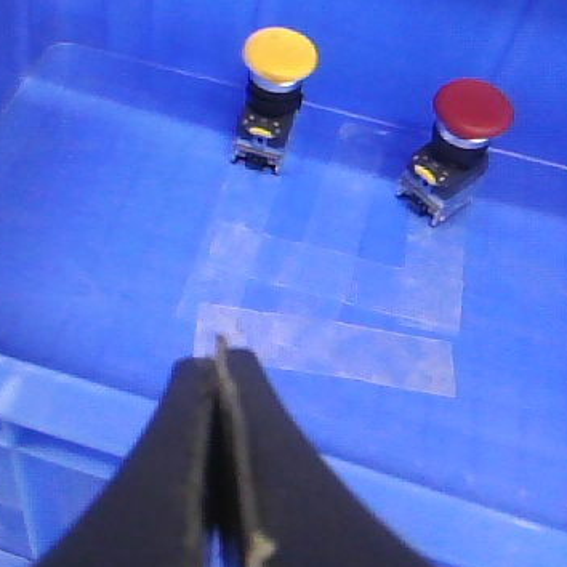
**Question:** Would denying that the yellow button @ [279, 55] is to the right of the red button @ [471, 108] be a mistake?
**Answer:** no

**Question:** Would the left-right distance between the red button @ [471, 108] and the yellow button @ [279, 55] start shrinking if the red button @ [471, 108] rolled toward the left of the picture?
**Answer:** yes

